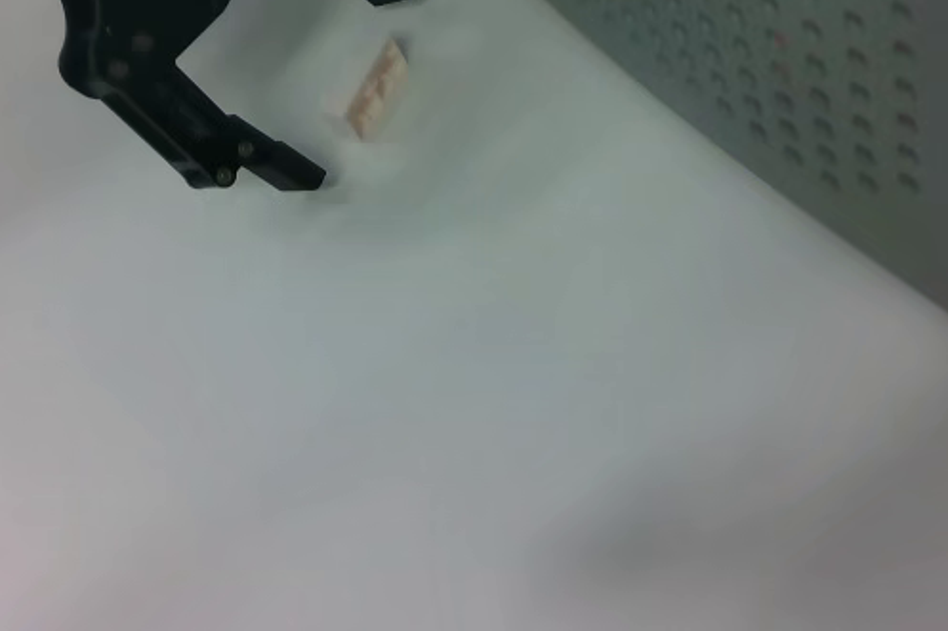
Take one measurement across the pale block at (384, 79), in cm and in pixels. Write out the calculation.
Physical size ≈ 3.1 cm
Edges: (354, 131), (402, 49)
Apparent size = √((402 - 354)² + (131 - 49)²) = 95 px
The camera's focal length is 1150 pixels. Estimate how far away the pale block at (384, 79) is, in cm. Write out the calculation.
Distance from the camera = focal length · physical size / apparent size = 1150 · 3.1 / 95 = 37.5 cm
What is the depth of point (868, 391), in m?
0.261
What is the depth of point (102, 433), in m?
0.331
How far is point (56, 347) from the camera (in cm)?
35.5
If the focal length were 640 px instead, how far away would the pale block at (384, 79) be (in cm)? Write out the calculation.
Distance from the camera = focal length · physical size / apparent size = 640 · 3.1 / 95 = 20.9 cm
